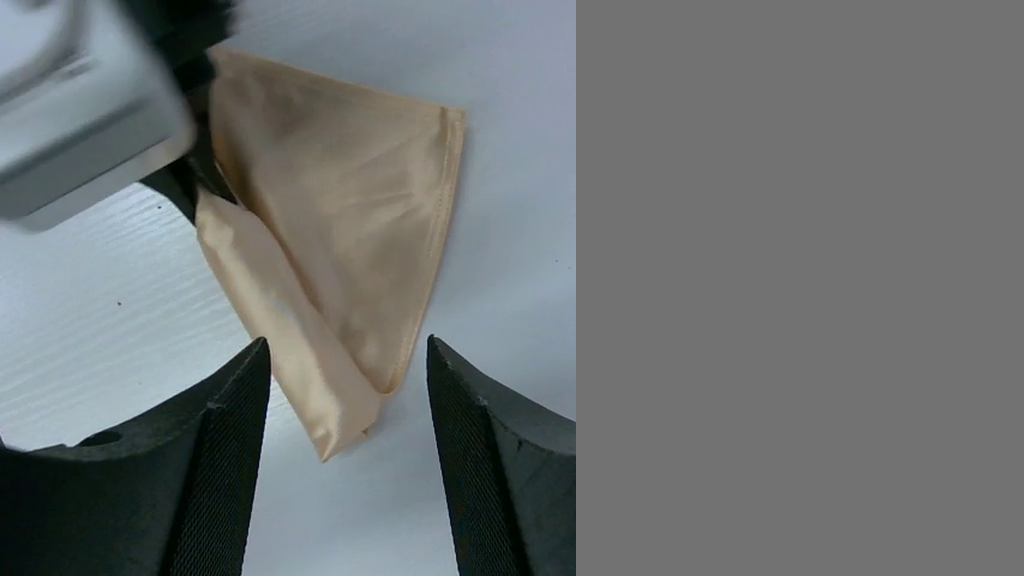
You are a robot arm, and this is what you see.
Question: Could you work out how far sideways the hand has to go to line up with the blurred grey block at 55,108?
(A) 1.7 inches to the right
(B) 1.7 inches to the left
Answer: (B)

